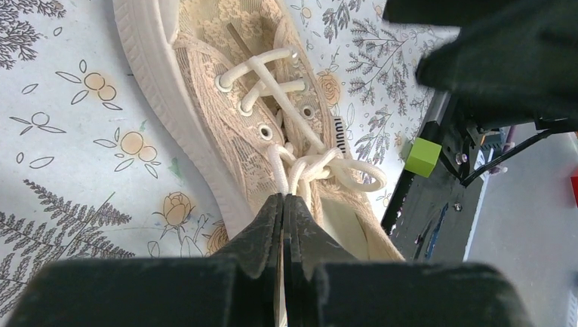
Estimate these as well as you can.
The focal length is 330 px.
Question: As seen in the photo, which lies farther from the camera: the point at (176, 85) or the point at (379, 65)?
Answer: The point at (379, 65).

Question: From where this photo was taken, how far away is the point at (56, 252) (cm)?
Answer: 15.4 cm.

Question: In this picture, how far from the camera is the point at (235, 94) (cm)?
Answer: 15.8 cm.

Question: Of the two, the point at (302, 13) and the point at (265, 44), which is closest to the camera?
Answer: The point at (265, 44).

Question: depth of the point at (226, 239)
Report lengths in cm.
Answer: 20.4 cm.

Question: What's the straight distance from the point at (379, 65) over to the point at (235, 94) (cm)?
Answer: 20.2 cm.

